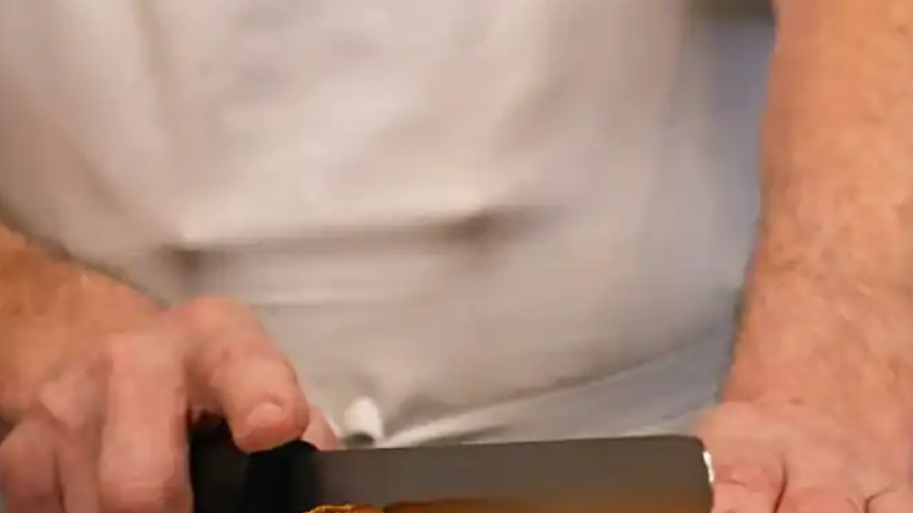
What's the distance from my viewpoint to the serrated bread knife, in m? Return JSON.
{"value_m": 1.05}
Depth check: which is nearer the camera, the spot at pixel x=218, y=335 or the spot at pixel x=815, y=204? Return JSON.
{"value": "spot at pixel x=218, y=335"}
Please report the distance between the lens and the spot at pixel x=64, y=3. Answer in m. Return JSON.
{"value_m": 1.35}
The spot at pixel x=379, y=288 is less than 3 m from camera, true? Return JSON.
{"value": true}
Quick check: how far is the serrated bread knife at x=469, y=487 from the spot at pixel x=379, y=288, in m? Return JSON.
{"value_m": 0.31}
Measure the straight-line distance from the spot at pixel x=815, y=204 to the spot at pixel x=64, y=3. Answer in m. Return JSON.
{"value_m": 0.37}
